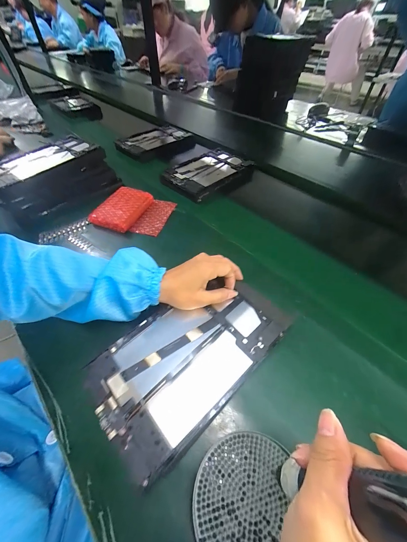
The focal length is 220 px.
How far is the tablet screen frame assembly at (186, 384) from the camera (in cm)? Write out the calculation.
Endpoints: (107, 438), (256, 290)
True span ~ 28.6 cm
Apparent span = sqrt((256 - 107)**2 + (438 - 290)**2) = 210 px
Distance = focal length * true span / apparent span = 220 * 28.6 / 210 = 30.0 cm
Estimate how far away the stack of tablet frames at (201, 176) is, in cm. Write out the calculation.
Endpoints: (176, 191), (249, 161)
True span ~ 22.4 cm
Apparent span = sqrt((249 - 176)**2 + (191 - 161)**2) = 79 px
Distance = focal length * true span / apparent span = 220 * 22.4 / 79 = 62.4 cm
